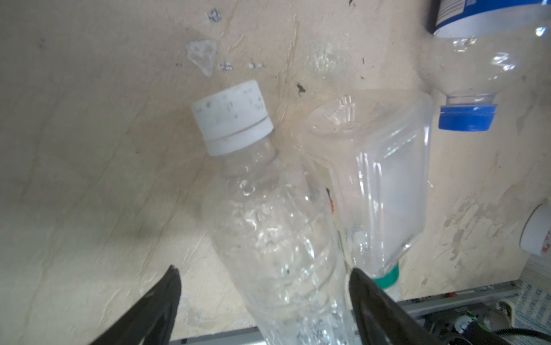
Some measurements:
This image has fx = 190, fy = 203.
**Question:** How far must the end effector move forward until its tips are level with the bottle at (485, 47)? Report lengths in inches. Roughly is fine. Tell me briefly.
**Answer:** Around 3 in forward.

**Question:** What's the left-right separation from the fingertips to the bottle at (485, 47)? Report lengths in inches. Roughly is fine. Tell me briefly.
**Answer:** Approximately 6 in to the right.

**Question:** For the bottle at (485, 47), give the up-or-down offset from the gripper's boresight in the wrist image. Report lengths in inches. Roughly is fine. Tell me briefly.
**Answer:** A correction of 4 in up.

